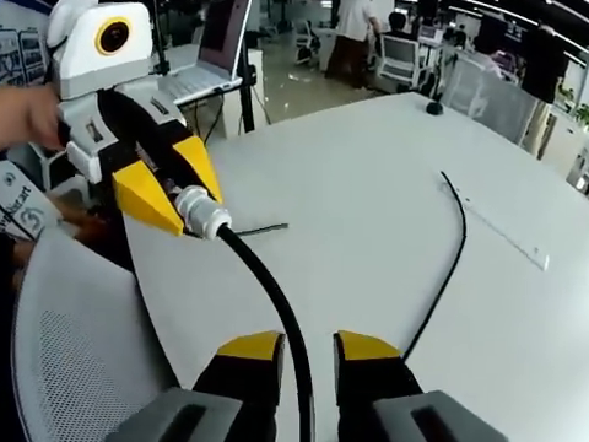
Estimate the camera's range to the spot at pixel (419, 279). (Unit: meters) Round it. 0.35
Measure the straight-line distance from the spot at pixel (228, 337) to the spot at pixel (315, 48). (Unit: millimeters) 4455
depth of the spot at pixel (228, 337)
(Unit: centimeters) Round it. 29
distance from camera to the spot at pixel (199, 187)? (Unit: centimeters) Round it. 14
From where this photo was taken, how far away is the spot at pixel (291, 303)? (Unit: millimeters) 328
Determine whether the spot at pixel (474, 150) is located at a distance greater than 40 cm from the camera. yes
